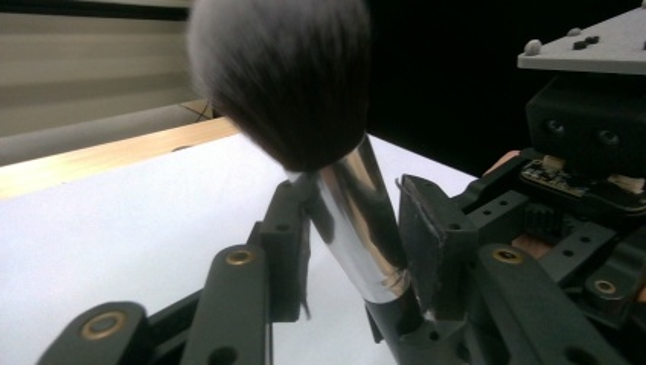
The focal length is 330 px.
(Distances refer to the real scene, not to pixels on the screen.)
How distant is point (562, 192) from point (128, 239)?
0.297m

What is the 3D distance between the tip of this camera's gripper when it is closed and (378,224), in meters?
0.027

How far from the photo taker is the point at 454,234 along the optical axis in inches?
2.94

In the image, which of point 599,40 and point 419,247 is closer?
point 419,247

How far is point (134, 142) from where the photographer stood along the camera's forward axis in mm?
450

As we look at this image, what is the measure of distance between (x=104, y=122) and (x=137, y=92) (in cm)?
22.4

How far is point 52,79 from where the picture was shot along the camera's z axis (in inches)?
46.43

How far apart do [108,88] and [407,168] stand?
1372 millimetres

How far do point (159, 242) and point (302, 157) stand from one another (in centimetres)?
24.4

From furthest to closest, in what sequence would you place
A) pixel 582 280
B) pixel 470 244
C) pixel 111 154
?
pixel 111 154
pixel 582 280
pixel 470 244

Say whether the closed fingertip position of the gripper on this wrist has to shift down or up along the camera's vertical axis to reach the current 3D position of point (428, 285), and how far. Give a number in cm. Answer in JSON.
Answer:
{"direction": "down", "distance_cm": 2.1}

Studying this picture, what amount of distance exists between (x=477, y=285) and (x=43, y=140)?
1.714m

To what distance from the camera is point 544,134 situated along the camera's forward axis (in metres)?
0.147

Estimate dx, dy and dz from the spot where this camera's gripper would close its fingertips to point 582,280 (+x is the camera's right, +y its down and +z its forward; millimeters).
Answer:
(81, 28, 3)

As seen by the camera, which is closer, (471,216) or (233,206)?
(471,216)

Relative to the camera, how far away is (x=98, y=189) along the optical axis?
319 millimetres

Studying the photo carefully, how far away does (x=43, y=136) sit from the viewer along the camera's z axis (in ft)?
4.316

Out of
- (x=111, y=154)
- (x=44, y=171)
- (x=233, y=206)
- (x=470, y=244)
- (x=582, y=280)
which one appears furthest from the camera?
(x=111, y=154)

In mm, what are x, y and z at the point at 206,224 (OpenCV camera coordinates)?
(-107, 39, 304)

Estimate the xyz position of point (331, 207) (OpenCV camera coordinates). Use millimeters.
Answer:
(2, 7, 84)

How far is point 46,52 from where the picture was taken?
1134 millimetres

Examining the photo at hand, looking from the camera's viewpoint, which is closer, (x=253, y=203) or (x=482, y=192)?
(x=482, y=192)

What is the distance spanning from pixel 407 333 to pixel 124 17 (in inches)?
45.28

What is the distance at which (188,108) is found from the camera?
1859 millimetres

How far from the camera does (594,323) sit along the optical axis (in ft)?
0.323

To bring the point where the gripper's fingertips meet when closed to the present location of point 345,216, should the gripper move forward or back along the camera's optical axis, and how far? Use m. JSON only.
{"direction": "back", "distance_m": 0.028}

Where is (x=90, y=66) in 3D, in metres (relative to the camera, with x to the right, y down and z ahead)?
(-0.890, -0.446, 1.257)
